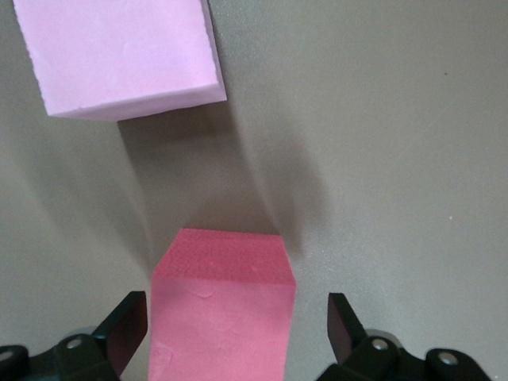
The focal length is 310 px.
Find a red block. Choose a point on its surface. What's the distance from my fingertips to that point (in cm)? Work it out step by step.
Where the fingertips would meet: at (237, 310), depth ≈ 16.4 cm
Red block: at (223, 309), depth ≈ 12.8 cm
Forward = object depth - fingertip depth = 12.8 - 16.4 = -3.6 cm
Right of the fingertips ≈ -0.3 cm
Down from the fingertips ≈ -1.4 cm
Distance = √(forward² + right² + down²) = √((-3.6)² + (-0.3)² + (-1.4)²) = 3.9 cm
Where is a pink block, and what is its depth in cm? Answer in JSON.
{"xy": [119, 51], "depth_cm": 10.6}
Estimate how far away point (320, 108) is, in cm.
17.0
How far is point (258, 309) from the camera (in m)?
0.128
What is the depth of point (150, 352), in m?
0.132
